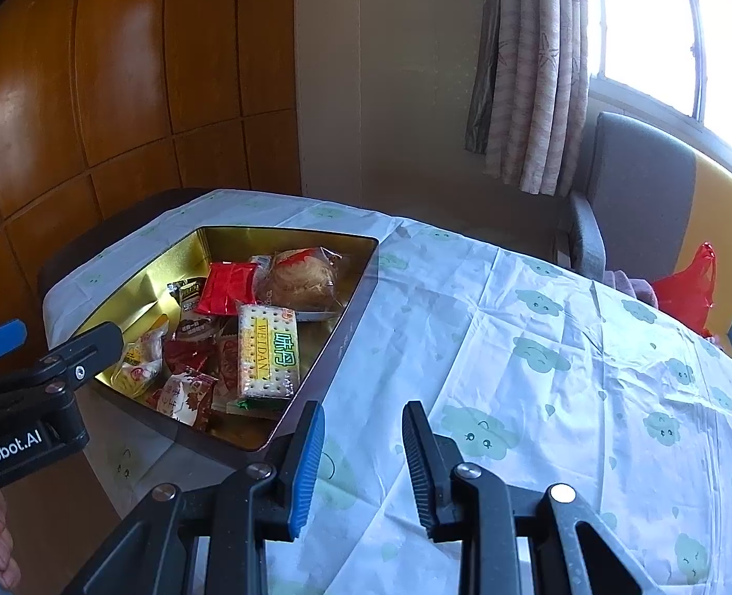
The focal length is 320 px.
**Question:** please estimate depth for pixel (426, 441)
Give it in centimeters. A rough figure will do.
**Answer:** 8

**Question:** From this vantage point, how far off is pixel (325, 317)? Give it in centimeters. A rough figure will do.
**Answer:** 31

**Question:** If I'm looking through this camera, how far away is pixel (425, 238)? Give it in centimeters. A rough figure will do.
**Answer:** 48

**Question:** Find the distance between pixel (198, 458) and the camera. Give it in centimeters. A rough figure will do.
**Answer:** 20

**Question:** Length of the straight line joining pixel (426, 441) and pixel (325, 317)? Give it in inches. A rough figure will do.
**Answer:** 9

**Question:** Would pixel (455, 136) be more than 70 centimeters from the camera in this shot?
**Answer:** Yes

